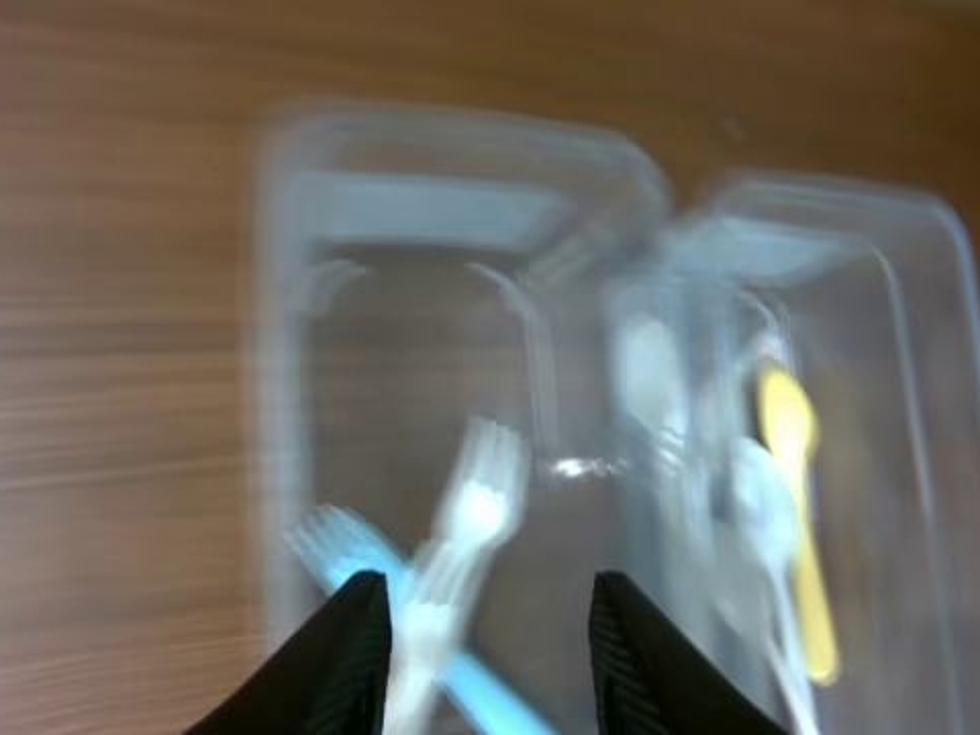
(1) State whether the yellow plastic spoon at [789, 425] appears left or right of the gripper.
Solution: right
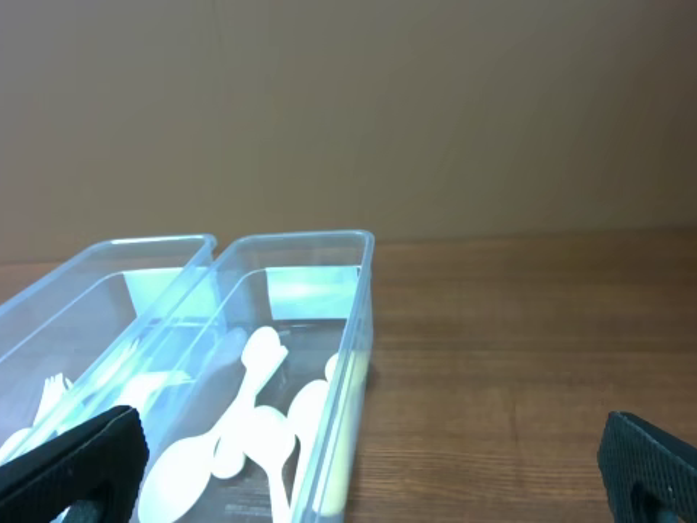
(2) State whether the container at [58, 331] appears left or right of the gripper.
Solution: left
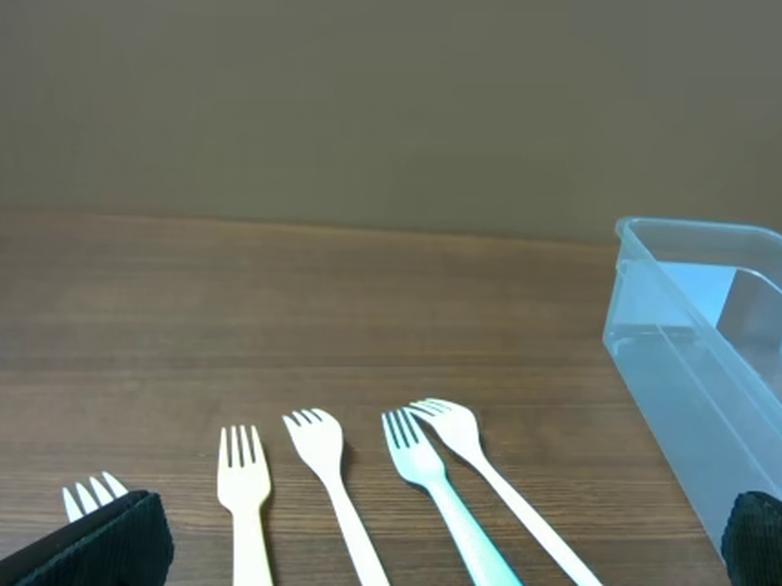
(3) State whether the container at [700, 318] appears left or right of the gripper.
Solution: right
